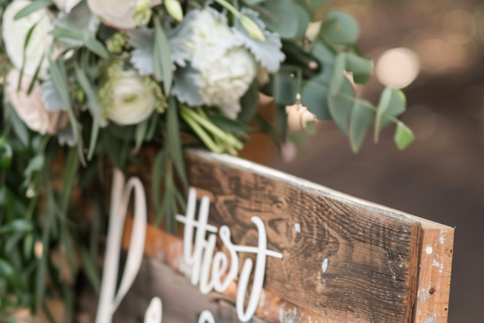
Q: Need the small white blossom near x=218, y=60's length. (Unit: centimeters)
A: 8.6 cm
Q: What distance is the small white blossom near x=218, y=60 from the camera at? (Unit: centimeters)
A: 108.6 cm
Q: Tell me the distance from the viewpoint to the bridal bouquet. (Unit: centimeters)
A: 109.8 cm
